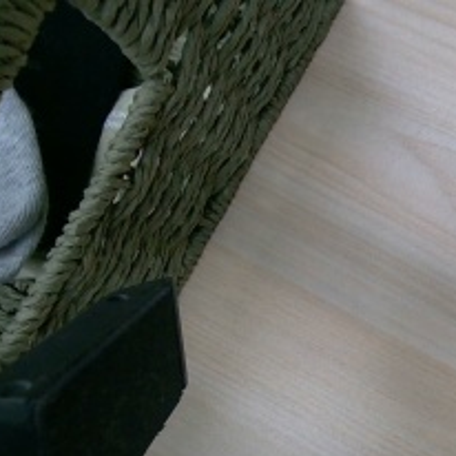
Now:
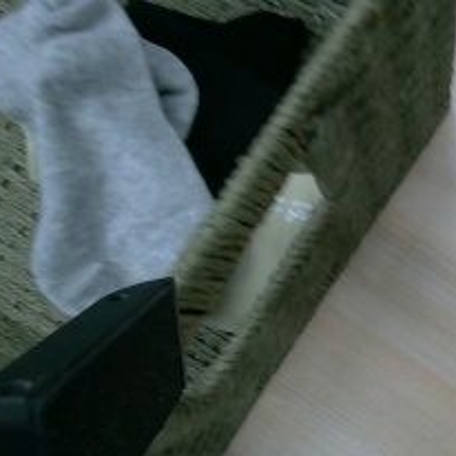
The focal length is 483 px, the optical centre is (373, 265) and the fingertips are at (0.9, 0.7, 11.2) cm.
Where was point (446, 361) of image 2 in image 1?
[360, 297]
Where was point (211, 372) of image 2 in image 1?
[14, 324]
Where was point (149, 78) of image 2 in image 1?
out of view
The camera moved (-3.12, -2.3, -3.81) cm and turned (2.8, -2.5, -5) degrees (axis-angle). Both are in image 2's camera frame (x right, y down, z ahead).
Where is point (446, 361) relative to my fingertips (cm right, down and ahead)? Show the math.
Match in image 1: (360, 297)
Lens distortion: small
Corrected for the turn = (360, 297) rotated by (-2.8, 2.5, 5) degrees = (377, 320)
Parallax in x = 377 − 446 = -69 px
Pixels from centre = 377 − 373 = 4 px
Depth = (focal length × move right − pixels from centre × move ahead) / parallax = (483 × (-3.12) − 4 × (-3.81)) / (-69) = (-1506.96 − (-15.24)) / (-69) = -1491.72 / (-69) = 21.6 cm
Right of the camera = (x − centre x) × depth / focal length = (446 − 373) × 21.6 / 483 = 3.3 cm
Down from the camera = (y − centre y) × depth / focal length = (361 − 265) × 21.6 / 483 = 4.3 cm
Offset = (right, down, depth) − fingertips = (3.3, 4.3, 21.6) − (0.9, 0.7, 11.2) = (2.4, 3.6, 10.4) cm
Between the fingers? no
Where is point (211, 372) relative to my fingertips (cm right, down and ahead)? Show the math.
Match in image 1: (14, 324)
Lens distortion: small
Corrected for the turn = (14, 324) rotated by (-2.8, 2.5, 5) degrees = (39, 316)
Parallax in x = 39 − 211 = -172 px
Pixels from centre = 39 − 373 = -334 px
Depth = (focal length × move right − pixels from centre × move ahead) / parallax = (483 × (-3.12) − (-334) × (-3.81)) / (-172) = (-1506.96 − 1272.54) / (-172) = -2779.5 / (-172) = 16.2 cm
Right of the camera = (x − centre x) × depth / focal length = (211 − 373) × 16.2 / 483 = -5.4 cm
Down from the camera = (y − centre y) × depth / focal length = (372 − 265) × 16.2 / 483 = 3.6 cm
Offset = (right, down, depth) − fingertips = (-5.4, 3.6, 16.2) − (0.9, 0.7, 11.2) = (-6.3, 2.9, 5.0) cm
Between the fingers? no
